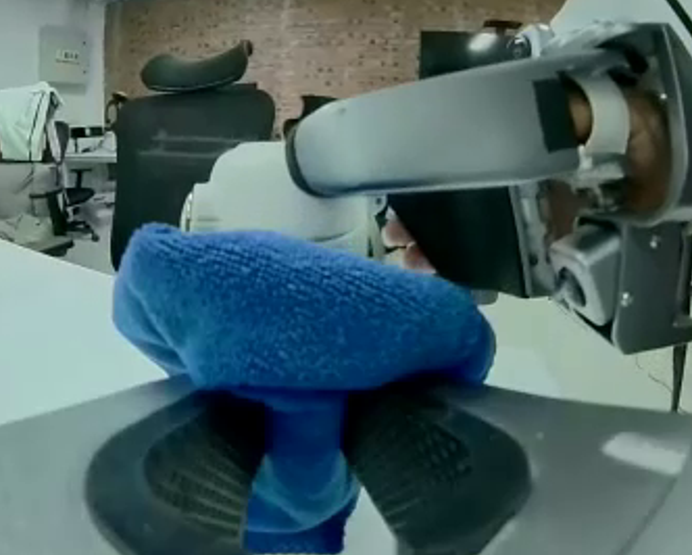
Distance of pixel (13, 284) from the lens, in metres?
0.318 m.

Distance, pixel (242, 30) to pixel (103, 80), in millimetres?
1835 mm.

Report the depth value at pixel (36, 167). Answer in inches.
39.1 in.

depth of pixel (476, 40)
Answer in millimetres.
1713 mm.

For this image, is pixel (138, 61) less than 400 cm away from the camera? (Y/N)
Y.

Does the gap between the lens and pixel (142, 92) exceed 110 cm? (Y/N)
Y.

